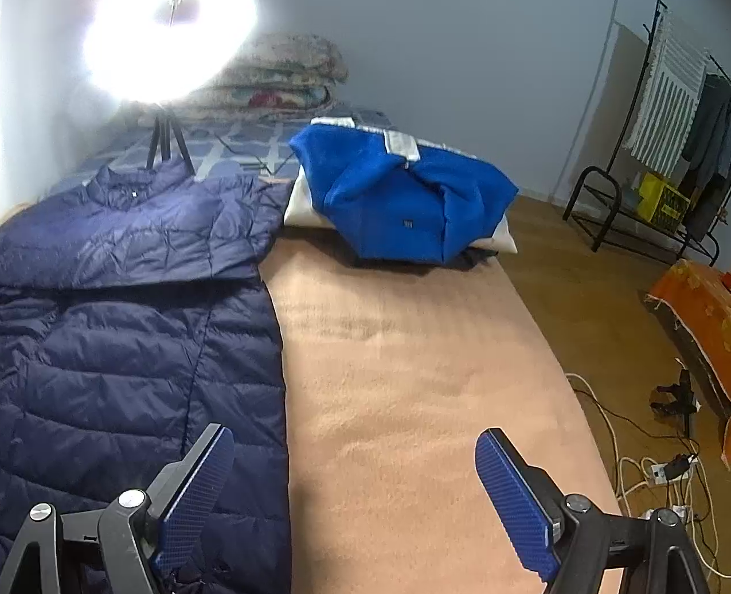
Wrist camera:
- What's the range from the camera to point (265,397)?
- 10.2 in
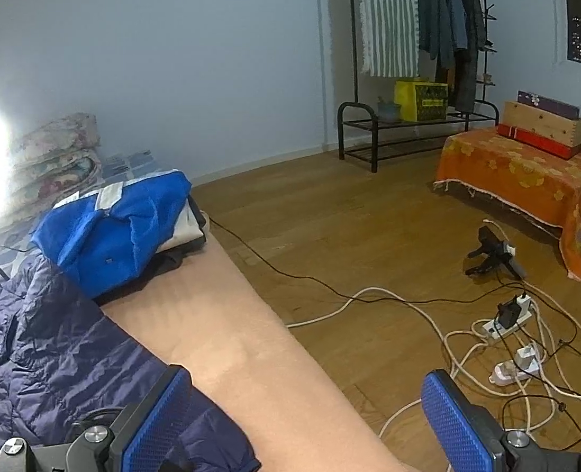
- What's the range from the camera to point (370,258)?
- 41.2 in
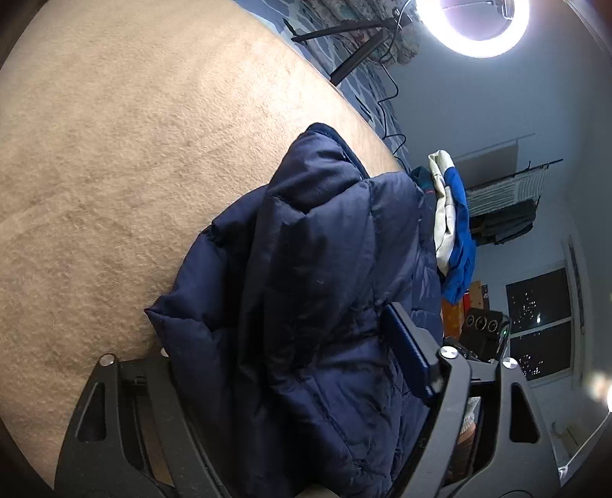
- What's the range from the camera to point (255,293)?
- 3.4 in
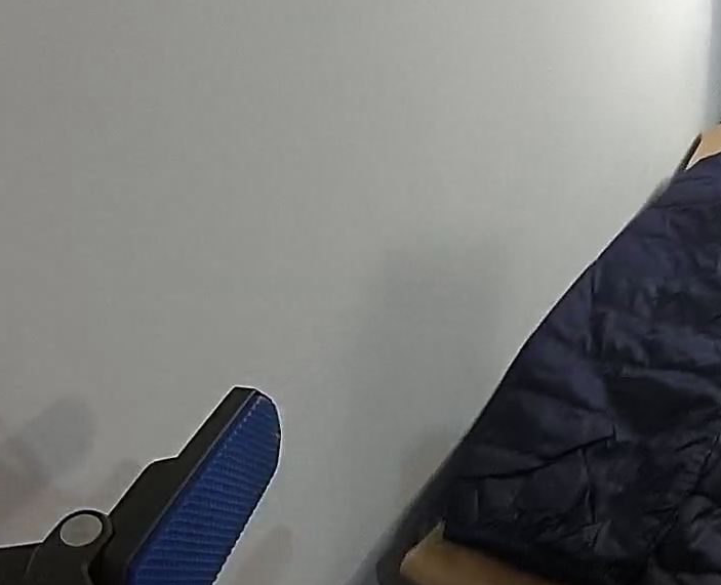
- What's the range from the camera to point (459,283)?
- 15.1 in
